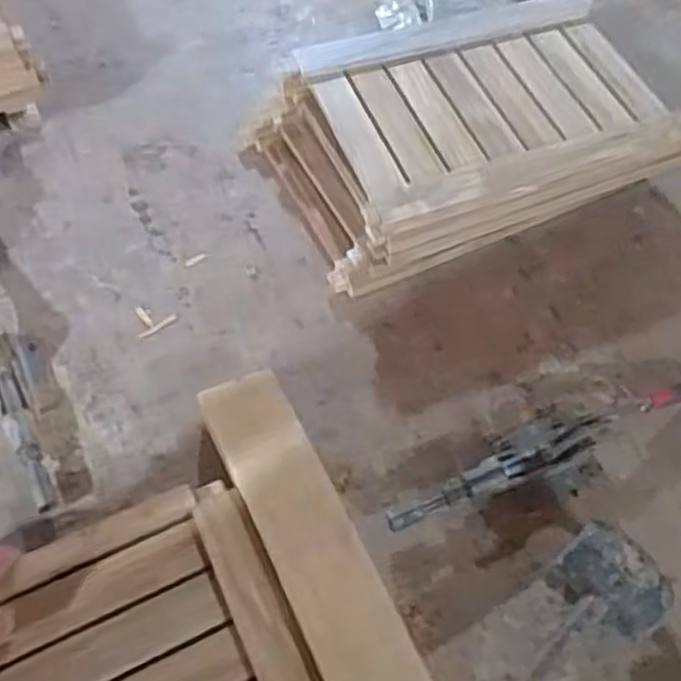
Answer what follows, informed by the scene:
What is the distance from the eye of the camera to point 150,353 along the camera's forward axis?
847 mm

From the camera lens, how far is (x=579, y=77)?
97.9 centimetres

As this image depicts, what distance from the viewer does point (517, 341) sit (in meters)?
0.850

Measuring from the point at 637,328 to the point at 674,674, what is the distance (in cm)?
36.8

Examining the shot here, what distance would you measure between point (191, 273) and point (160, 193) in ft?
0.450

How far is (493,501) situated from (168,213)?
52.6 centimetres

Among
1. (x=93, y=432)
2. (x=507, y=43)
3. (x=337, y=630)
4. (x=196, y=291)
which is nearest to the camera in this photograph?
(x=337, y=630)

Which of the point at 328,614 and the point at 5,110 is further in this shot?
the point at 5,110

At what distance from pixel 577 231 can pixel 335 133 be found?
0.321 metres

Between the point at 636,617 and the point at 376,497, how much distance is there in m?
0.258

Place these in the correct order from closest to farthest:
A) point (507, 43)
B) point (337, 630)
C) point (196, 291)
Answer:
point (337, 630)
point (196, 291)
point (507, 43)

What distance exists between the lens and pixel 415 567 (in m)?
0.715

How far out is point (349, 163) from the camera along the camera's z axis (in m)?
0.899

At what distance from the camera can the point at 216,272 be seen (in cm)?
90.1

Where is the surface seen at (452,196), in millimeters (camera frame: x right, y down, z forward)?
(125, -159, 822)

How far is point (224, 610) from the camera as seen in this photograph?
67.1 cm

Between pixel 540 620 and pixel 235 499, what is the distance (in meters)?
0.299

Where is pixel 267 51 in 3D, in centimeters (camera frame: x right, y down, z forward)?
(-10.6, -42.7, 111.4)

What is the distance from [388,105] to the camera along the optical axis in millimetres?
935

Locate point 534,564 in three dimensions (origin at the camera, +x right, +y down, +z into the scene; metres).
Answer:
(0.187, 0.214, 0.721)

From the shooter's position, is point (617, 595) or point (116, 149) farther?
point (116, 149)

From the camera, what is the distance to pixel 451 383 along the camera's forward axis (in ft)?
2.683

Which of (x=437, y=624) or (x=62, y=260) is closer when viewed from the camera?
(x=437, y=624)
